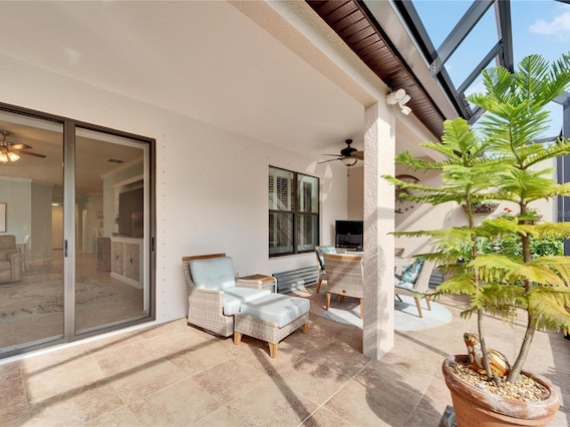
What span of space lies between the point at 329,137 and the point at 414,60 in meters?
2.42

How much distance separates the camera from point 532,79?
50.0 inches

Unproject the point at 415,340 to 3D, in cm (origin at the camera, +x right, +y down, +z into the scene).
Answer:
(148, 144, 304)

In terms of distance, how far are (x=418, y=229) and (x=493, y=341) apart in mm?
3447

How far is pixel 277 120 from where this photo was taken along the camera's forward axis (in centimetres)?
395

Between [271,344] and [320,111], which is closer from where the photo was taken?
[271,344]

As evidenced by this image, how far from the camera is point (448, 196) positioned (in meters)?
1.54

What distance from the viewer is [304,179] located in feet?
20.3

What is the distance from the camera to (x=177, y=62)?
249 centimetres

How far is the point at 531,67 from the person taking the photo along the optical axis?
49.3 inches

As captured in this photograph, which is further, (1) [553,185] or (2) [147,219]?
(2) [147,219]

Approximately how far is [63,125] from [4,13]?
1.08 m

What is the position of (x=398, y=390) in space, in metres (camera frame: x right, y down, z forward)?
(0.89, 1.40, 2.12)

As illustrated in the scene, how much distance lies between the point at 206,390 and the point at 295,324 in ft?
3.90

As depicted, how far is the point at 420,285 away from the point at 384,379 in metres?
1.81

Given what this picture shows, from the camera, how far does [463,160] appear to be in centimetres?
148

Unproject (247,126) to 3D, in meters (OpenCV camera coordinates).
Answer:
(-0.62, -1.41, 4.20)

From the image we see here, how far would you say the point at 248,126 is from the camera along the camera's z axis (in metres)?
4.20

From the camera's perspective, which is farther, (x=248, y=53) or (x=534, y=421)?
(x=248, y=53)

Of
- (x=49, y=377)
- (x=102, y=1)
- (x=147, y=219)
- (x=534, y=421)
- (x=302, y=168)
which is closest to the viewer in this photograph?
(x=534, y=421)

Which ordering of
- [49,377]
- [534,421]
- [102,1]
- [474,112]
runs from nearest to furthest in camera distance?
1. [534,421]
2. [102,1]
3. [49,377]
4. [474,112]

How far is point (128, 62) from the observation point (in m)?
2.48

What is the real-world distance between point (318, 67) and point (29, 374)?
141 inches
